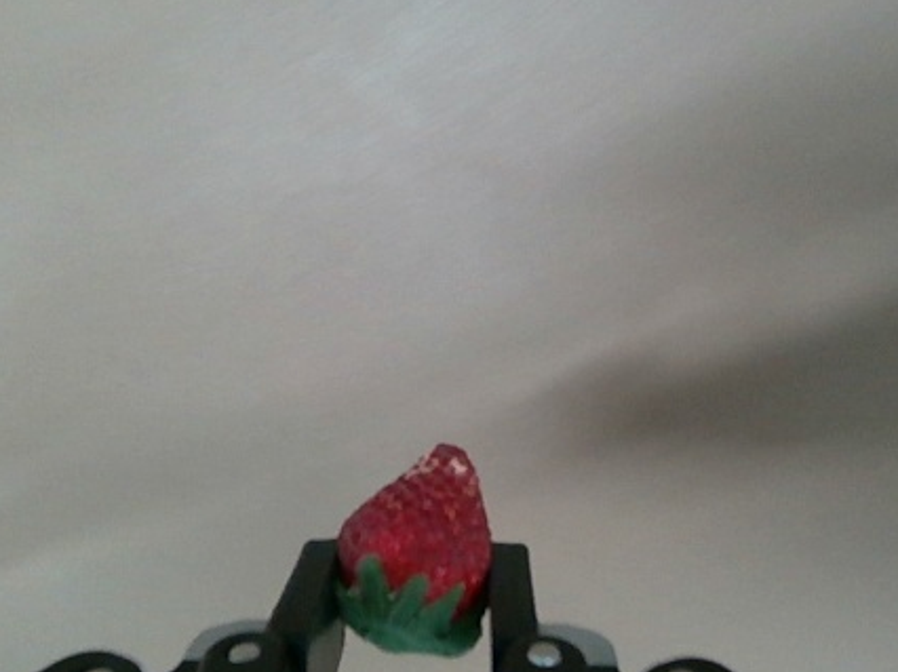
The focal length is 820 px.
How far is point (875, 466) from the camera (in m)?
0.227
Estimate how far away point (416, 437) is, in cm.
26.0
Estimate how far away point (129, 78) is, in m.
0.253
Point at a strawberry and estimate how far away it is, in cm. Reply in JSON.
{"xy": [414, 548], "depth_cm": 13.8}
